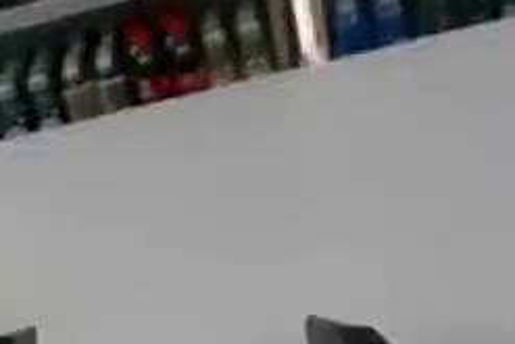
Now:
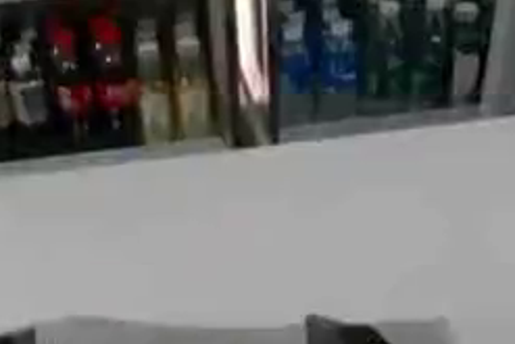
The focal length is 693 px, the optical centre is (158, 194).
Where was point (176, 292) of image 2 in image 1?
[254, 156]
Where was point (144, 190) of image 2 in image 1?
[225, 103]
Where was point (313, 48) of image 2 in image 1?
[367, 18]
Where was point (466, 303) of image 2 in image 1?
[465, 133]
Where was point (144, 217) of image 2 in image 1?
[227, 119]
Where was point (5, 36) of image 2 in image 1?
[89, 42]
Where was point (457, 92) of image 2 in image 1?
hidden
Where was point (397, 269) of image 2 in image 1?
[415, 122]
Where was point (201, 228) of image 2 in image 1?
[269, 118]
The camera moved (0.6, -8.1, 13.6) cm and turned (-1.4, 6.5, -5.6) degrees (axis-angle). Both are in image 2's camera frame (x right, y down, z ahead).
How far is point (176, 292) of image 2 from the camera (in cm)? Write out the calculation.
In image 1: (254, 156)
Lens distortion: small
With the camera's turn undone = (254, 156) rotated by (1.4, -6.5, 5.6) degrees = (179, 145)
Shift in y = 145 - 292 = -147 px
Pixels from centre = 145 - 194 = -49 px
Depth = (focal length × move down - pixels from centre × move ahead) / shift = (693 × (-8.1) - (-49) × 13.6) / (-147) = (-5613.3 - (-666.4)) / (-147) = -4946.9 / (-147) = 33.7 cm
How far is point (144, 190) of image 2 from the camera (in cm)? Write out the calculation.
In image 1: (225, 103)
Lens distortion: small
With the camera's turn undone = (225, 103) rotated by (1.4, -6.5, 5.6) degrees = (156, 89)
Shift in y = 89 - 190 = -101 px
Pixels from centre = 89 - 194 = -105 px
Depth = (focal length × move down - pixels from centre × move ahead) / shift = (693 × (-8.1) - (-105) × 13.6) / (-101) = (-5613.3 - (-1428)) / (-101) = -4185.3 / (-101) = 41.4 cm
